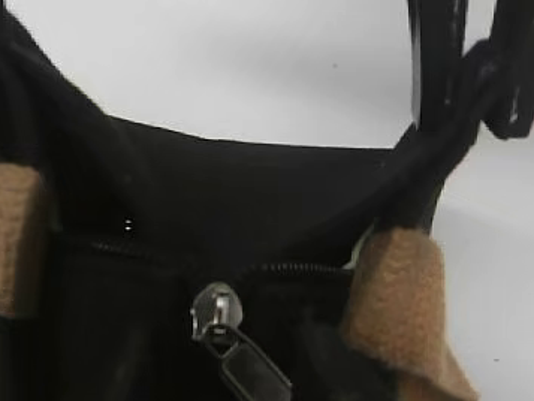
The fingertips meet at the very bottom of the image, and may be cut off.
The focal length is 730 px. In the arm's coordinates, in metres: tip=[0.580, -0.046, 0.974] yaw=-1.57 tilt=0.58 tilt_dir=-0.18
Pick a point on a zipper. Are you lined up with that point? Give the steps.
Zipper: at (247, 353)
Where the gripper would land: (226, 390)
Error right in the picture: about 0.003 m
Error up in the picture: about 0.006 m
Picture right, in the arm's axes = (cos(yaw), sin(yaw)) = (cos(-1.57), sin(-1.57)) = (0.001, -1.000)
Picture up, in the arm's axes = (-sin(yaw), cos(yaw)) = (1.000, 0.001)
Move = error right * picture right + error up * picture up = 0.003 * (0.001, -1.000) + 0.006 * (1.000, 0.001) = (0.006, -0.003) m
Target = tip + move = (0.580, -0.046) + (0.006, -0.003) = (0.586, -0.049) m
Distance to move = sqrt(0.006^2 + (-0.003)^2) = 0.007 m
Lined up (within 0.02 m)? 0.007 < 0.02, so yes
